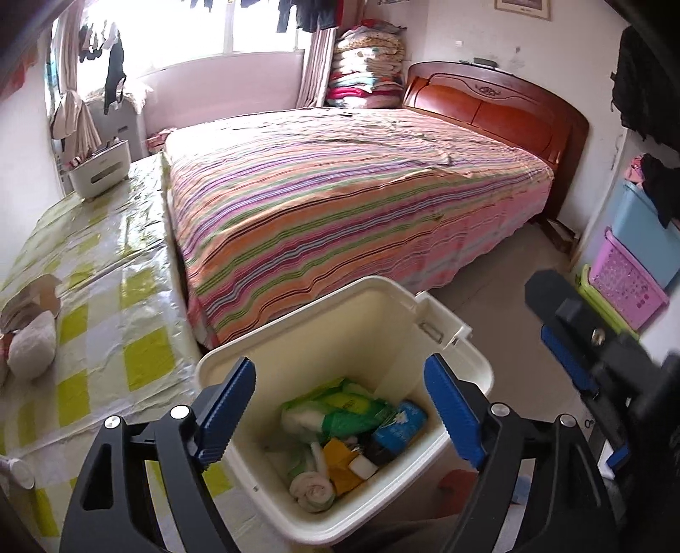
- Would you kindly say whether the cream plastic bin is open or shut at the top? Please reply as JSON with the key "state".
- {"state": "open"}
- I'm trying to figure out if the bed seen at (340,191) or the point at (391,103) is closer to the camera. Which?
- the bed seen at (340,191)
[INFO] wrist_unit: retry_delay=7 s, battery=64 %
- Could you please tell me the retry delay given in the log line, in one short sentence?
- The retry delay is 7 s.
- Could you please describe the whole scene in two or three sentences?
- This is a bright bedroom with a bed under a striped cover, a wooden headboard and a tall pile of folded fabrics by the window. In the foreground, dark gripper fingers with blue pads are positioned around a cream plastic bin holding assorted items. A surface with a green and white checked covering runs along the left side, and colourful plastic baskets are stacked on the right.
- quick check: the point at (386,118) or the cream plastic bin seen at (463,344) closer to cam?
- the cream plastic bin seen at (463,344)
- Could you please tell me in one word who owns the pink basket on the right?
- Unknown
